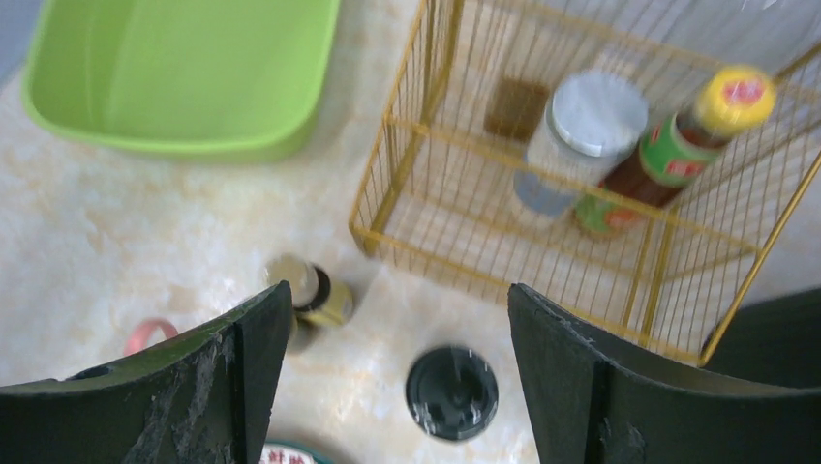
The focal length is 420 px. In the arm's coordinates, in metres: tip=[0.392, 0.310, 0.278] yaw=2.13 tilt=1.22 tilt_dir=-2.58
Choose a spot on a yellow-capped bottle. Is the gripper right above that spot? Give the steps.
Yellow-capped bottle: pixel (683, 145)
Going straight down, the gripper lands at: (405, 350)
Error right in the image ≈ 0.158 m
Error up in the image ≈ 0.096 m
Image right, in the arm's axes = (cos(yaw), sin(yaw)) = (cos(2.13), sin(2.13)) = (-0.531, 0.848)
Image up, in the arm's axes = (-sin(yaw), cos(yaw)) = (-0.848, -0.531)
Move = error right × image right + error up × image up = 0.158 × (-0.531, 0.848) + 0.096 × (-0.848, -0.531) = (-0.165, 0.083) m
New position = tip + move = (0.392, 0.310) + (-0.165, 0.083) = (0.227, 0.393) m
Distance to move = √((-0.165)² + 0.083²) = 0.185 m
Lined up (within 0.02 m)? 0.185 ≥ 0.02, so no
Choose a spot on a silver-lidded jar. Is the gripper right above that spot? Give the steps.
Silver-lidded jar: pixel (593, 121)
Going straight down, the gripper lands at: (405, 350)
Error right in the image ≈ 0.113 m
Error up in the image ≈ 0.116 m
Image right, in the arm's axes = (cos(yaw), sin(yaw)) = (cos(2.13), sin(2.13)) = (-0.531, 0.848)
Image up, in the arm's axes = (-sin(yaw), cos(yaw)) = (-0.848, -0.531)
Move = error right × image right + error up × image up = 0.113 × (-0.531, 0.848) + 0.116 × (-0.848, -0.531) = (-0.158, 0.034) m
New position = tip + move = (0.392, 0.310) + (-0.158, 0.034) = (0.234, 0.344) m
Distance to move = √((-0.158)² + 0.034²) = 0.162 m
Lined up (within 0.02 m)? 0.162 ≥ 0.02, so no
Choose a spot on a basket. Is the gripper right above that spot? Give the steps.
Basket: pixel (653, 282)
Going straight down, the gripper lands at: (405, 350)
Error right in the image ≈ 0.221 m
Error up in the image ≈ 0.055 m
Image right, in the arm's axes = (cos(yaw), sin(yaw)) = (cos(2.13), sin(2.13)) = (-0.531, 0.848)
Image up, in the arm's axes = (-sin(yaw), cos(yaw)) = (-0.848, -0.531)
Move = error right × image right + error up × image up = 0.221 × (-0.531, 0.848) + 0.055 × (-0.848, -0.531) = (-0.164, 0.158) m
New position = tip + move = (0.392, 0.310) + (-0.164, 0.158) = (0.228, 0.468) m
Distance to move = √((-0.164)² + 0.158²) = 0.228 m
Lined up (within 0.02 m)? 0.228 ≥ 0.02, so no
